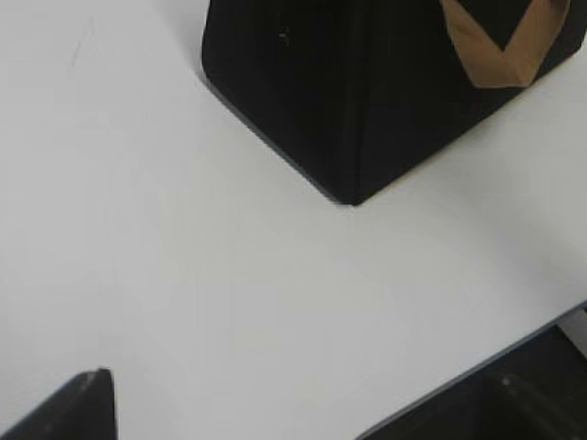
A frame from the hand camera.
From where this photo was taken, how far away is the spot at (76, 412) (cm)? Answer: I'd estimate 9.9 centimeters.
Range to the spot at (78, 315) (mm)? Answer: Looks like 382 millimeters.
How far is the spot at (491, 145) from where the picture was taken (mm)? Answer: Looks like 495 millimeters.
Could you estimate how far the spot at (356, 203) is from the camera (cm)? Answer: Close to 44.7 centimeters.
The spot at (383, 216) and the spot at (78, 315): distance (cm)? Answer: Approximately 19.8 centimeters.
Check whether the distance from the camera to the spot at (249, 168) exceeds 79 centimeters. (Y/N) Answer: N
